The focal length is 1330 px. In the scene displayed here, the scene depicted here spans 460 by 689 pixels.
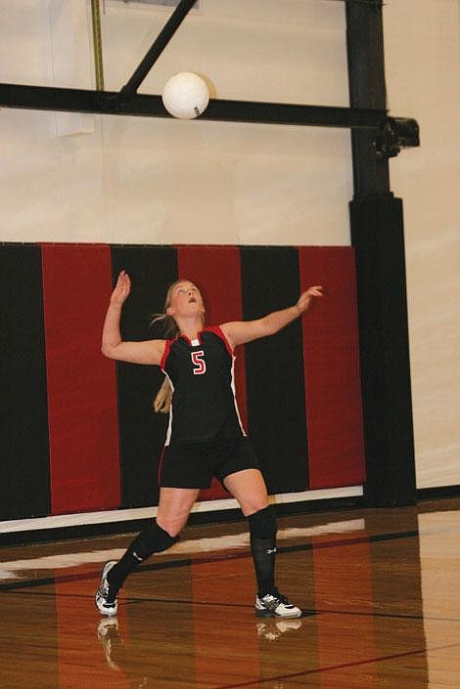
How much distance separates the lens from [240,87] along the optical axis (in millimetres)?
13914

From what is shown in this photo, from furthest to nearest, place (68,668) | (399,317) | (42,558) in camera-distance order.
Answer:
(399,317), (42,558), (68,668)

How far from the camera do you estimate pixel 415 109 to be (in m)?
15.0

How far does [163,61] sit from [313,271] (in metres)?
2.74

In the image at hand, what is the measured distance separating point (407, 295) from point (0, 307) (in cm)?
492

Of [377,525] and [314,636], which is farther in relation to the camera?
[377,525]

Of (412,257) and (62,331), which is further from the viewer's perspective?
(412,257)

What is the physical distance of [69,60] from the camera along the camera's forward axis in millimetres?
12586

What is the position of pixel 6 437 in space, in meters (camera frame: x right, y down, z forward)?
(-2.06, 0.86, 12.23)

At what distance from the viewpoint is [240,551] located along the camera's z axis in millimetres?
10969

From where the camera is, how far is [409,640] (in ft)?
21.8

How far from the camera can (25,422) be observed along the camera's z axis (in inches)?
486

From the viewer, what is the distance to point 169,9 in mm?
13344

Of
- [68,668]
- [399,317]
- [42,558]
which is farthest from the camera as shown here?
[399,317]

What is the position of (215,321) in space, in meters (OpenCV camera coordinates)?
(-0.14, -0.24, 13.42)

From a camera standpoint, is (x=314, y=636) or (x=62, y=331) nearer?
(x=314, y=636)

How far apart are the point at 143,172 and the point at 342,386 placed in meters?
3.25

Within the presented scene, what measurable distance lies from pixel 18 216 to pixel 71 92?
4.14 ft

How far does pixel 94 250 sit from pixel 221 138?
6.63ft

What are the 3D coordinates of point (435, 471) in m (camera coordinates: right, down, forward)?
(2.33, 1.45, 15.08)

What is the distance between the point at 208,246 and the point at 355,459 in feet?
9.71

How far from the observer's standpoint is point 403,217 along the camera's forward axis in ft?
48.2

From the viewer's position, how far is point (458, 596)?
26.2 ft
